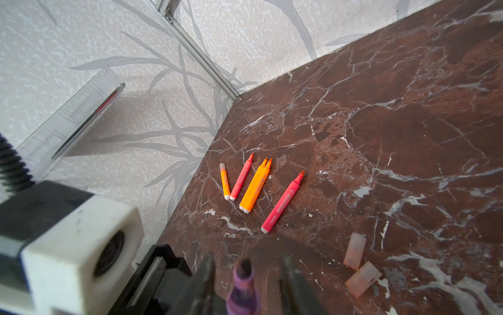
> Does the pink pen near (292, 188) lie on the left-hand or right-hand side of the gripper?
right
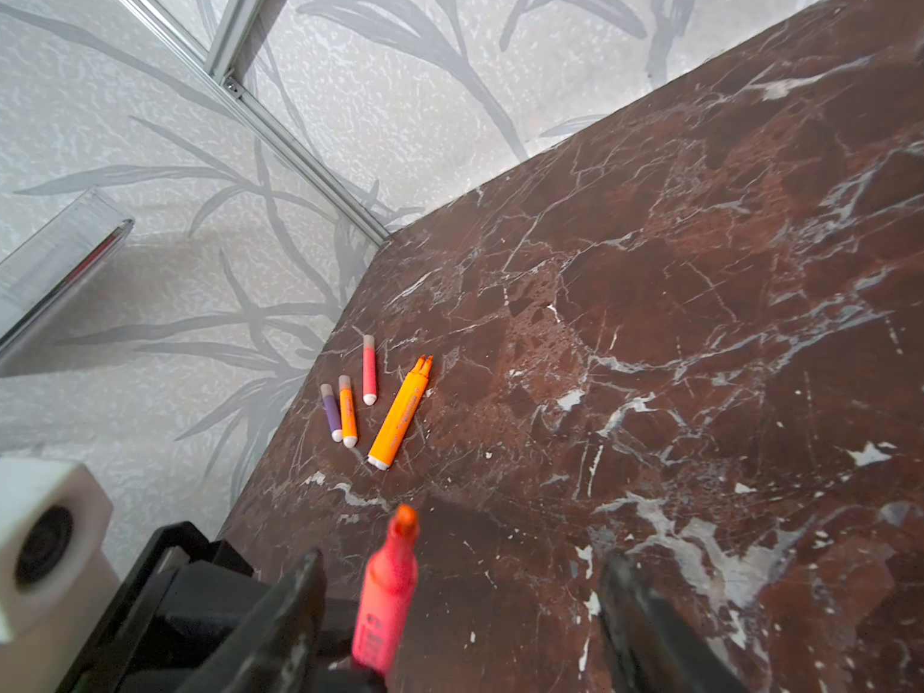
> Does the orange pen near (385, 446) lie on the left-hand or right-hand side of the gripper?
left
